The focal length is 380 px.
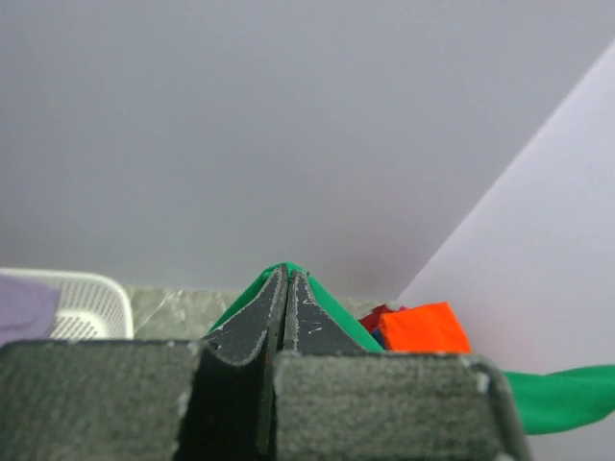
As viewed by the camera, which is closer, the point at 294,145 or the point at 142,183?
the point at 142,183

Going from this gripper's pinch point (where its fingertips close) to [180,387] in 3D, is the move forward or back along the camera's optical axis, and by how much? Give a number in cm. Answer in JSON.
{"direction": "back", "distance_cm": 11.6}

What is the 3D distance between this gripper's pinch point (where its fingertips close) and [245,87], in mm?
530

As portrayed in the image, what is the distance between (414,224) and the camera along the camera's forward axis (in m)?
0.99

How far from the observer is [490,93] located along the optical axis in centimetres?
77.6

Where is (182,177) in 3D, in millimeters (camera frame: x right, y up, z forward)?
(-224, 101, 677)

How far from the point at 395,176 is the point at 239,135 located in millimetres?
374

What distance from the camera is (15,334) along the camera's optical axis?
0.57m

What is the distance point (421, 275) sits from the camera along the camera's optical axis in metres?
1.15

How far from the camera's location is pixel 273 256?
899 mm

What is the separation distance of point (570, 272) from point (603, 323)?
0.12m

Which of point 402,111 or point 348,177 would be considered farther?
point 348,177

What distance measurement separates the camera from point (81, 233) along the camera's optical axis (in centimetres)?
68.7

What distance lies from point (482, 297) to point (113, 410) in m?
1.06

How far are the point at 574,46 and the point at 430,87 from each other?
13.06 inches

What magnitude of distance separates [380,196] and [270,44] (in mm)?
432

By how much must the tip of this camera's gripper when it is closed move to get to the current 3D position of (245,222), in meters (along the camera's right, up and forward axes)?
(-0.122, 0.040, 0.649)

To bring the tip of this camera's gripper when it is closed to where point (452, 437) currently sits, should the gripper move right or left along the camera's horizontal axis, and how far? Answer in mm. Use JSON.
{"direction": "right", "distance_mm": 17}

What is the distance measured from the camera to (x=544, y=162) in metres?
0.88

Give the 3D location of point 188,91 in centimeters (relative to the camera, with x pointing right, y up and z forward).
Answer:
(-18.2, 22.0, 58.1)

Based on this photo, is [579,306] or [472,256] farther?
[472,256]

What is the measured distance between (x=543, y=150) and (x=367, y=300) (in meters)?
0.61

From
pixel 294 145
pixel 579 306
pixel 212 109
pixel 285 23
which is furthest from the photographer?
pixel 579 306

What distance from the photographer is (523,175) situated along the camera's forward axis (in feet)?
3.01

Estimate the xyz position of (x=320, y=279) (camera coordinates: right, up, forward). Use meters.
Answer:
(0.039, -0.128, 1.023)

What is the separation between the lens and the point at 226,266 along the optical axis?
2.855ft

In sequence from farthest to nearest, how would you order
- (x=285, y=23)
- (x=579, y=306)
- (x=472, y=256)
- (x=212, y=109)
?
(x=472, y=256), (x=579, y=306), (x=212, y=109), (x=285, y=23)
